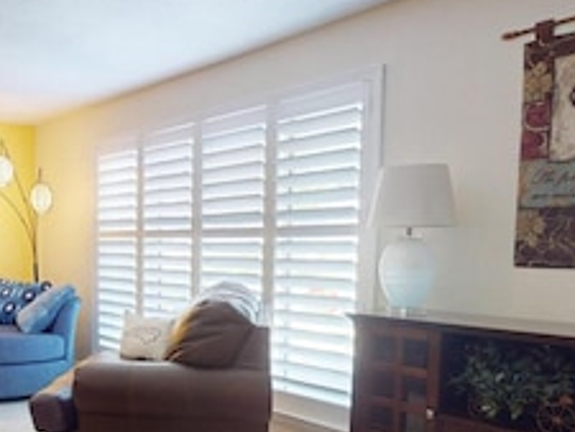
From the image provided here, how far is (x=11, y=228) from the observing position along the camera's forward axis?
5.54 meters

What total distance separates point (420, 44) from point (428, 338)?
1.42 m

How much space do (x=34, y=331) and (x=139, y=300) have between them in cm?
84

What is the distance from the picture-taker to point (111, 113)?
16.1 ft

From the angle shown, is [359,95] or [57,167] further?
[57,167]

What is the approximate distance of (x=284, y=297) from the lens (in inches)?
145

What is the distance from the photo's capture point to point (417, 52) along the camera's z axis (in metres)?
3.30

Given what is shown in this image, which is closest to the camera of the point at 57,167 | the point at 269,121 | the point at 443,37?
the point at 443,37

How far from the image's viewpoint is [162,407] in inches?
95.9

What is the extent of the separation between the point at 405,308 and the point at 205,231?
1609 mm

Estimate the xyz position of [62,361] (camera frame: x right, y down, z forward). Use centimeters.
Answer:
(-168, 108, 427)

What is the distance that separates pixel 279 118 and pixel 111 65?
3.82 feet

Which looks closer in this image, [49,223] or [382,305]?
[382,305]

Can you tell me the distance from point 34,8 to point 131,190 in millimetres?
1895

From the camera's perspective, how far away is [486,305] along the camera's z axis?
9.94 ft

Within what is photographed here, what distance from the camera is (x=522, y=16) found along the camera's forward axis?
305 centimetres

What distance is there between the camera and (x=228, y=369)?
8.45 feet

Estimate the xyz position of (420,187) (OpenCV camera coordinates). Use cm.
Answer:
(49, -9, 284)

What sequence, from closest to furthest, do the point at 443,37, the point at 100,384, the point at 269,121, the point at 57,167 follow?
1. the point at 100,384
2. the point at 443,37
3. the point at 269,121
4. the point at 57,167

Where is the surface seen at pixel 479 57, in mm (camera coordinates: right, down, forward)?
(758, -659, 3143)

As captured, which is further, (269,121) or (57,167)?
(57,167)

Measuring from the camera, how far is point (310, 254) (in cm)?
359

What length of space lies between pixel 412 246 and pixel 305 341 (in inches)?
37.1
